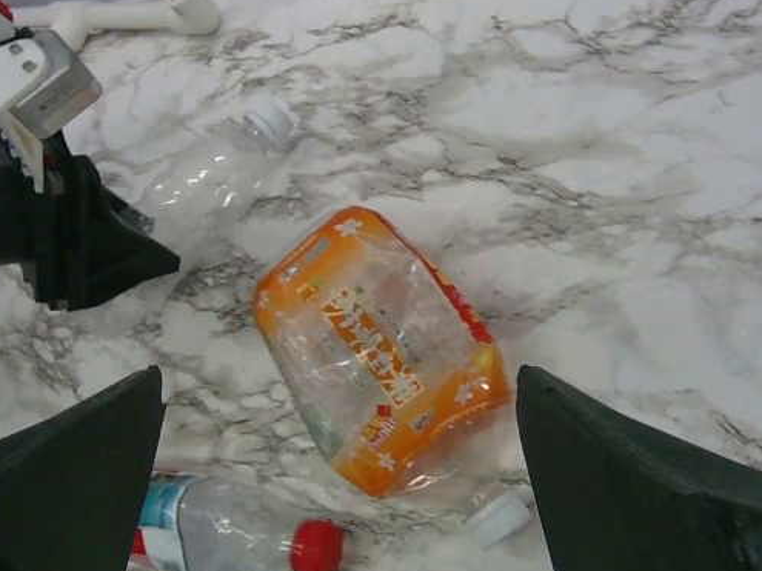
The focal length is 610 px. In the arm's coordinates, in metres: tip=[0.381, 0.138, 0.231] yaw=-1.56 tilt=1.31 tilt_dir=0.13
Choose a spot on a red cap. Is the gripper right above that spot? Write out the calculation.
Red cap: pixel (316, 548)
Going straight down, the gripper lands at: (515, 482)
Gap right in the image ≈ -0.108 m
Gap up in the image ≈ -0.032 m
Image right, in the arm's axes = (cos(yaw), sin(yaw)) = (cos(-1.56), sin(-1.56)) = (0.011, -1.000)
Image up, in the arm's axes = (-sin(yaw), cos(yaw)) = (1.000, 0.011)
Move = gap right × image right + gap up × image up = -0.108 × (0.011, -1.000) + (-0.032) × (1.000, 0.011) = (-0.033, 0.108) m
Goal = tip + move = (0.381, 0.138) + (-0.033, 0.108) = (0.348, 0.246) m
Distance to move = √((-0.033)² + 0.108²) = 0.113 m
Lined up (within 0.02 m)? 0.113 ≥ 0.02, so no
